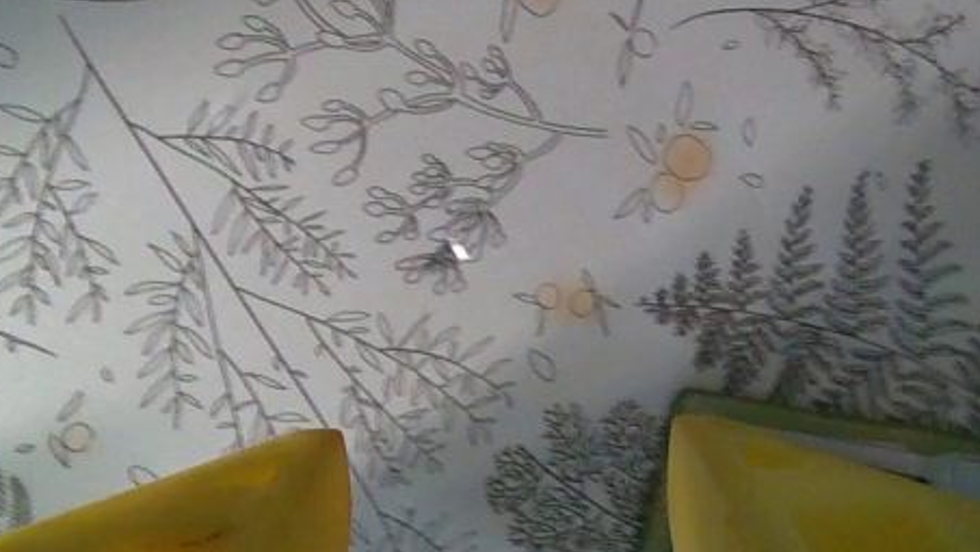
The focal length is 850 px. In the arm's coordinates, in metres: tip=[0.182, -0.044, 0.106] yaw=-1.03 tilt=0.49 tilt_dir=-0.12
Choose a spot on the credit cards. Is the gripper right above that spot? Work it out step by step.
Credit cards: at (877, 440)
Going straight down, the gripper lands at: (370, 282)
Gap right in the picture ≈ 0.133 m
Gap up in the picture ≈ -0.053 m
Picture right, in the arm's axes = (cos(yaw), sin(yaw)) = (cos(-1.03), sin(-1.03)) = (0.515, -0.857)
Picture up, in the arm's axes = (-sin(yaw), cos(yaw)) = (0.857, 0.515)
Move = gap right × picture right + gap up × picture up = 0.133 × (0.515, -0.857) + (-0.053) × (0.857, 0.515) = (0.023, -0.141) m
New position = tip + move = (0.182, -0.044) + (0.023, -0.141) = (0.205, -0.185) m
Distance to move = √(0.023² + (-0.141)²) = 0.143 m
Lined up (within 0.02 m)? 0.143 ≥ 0.02, so no
